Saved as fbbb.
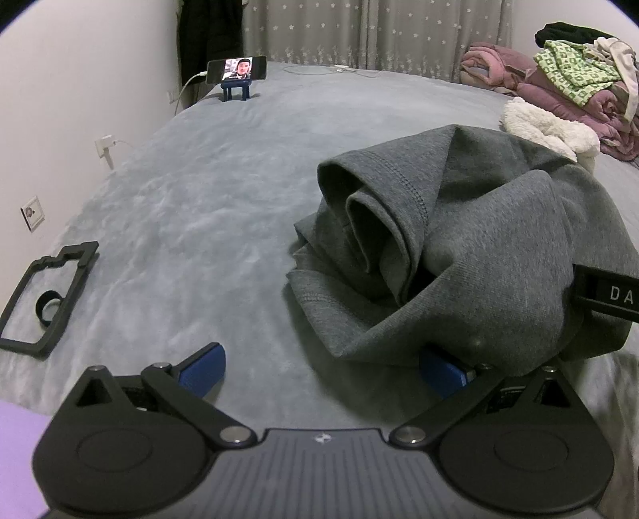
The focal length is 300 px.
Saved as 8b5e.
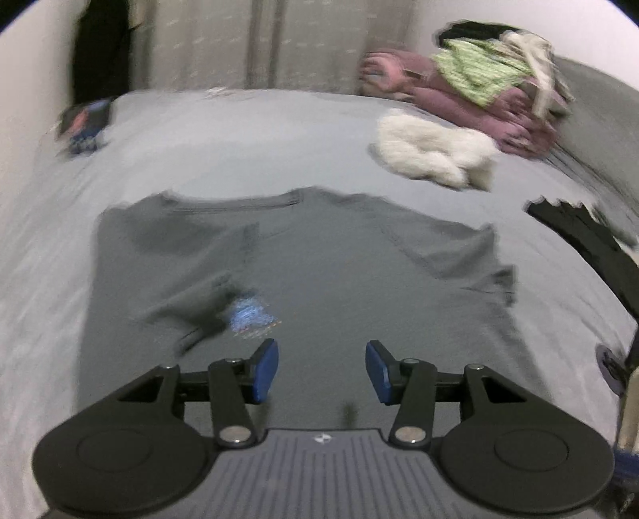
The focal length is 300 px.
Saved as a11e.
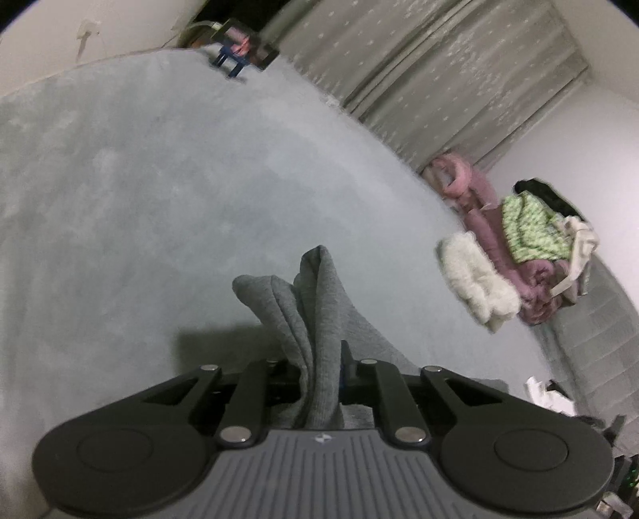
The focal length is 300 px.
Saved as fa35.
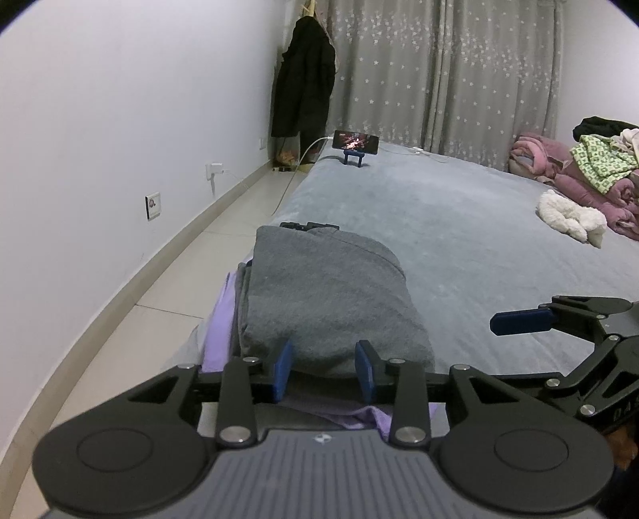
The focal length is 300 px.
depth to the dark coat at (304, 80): 75.0 inches.
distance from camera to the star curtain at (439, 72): 76.4 inches.
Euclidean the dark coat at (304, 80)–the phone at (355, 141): 54.9 inches.
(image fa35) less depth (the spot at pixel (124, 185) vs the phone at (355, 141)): The spot at pixel (124, 185).
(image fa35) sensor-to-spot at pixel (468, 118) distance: 84.3 inches.
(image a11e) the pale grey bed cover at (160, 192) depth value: 8.2 inches.
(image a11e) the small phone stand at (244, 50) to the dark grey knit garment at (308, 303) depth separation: 15.1 inches.
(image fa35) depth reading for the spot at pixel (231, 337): 8.1 inches.
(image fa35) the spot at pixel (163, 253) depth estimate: 41.4 inches.
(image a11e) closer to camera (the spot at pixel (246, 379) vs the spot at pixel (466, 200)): The spot at pixel (246, 379).
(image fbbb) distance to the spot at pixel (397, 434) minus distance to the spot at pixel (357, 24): -61.2 inches.
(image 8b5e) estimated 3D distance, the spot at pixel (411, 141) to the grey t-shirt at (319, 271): 16.8 inches.
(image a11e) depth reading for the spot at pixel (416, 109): 80.6 inches.
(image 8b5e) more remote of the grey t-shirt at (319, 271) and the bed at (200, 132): The bed.
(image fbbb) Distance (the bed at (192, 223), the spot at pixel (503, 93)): 90.8 inches.
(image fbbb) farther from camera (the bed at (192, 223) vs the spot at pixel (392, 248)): The bed at (192, 223).
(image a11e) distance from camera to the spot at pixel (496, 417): 2.4 inches.
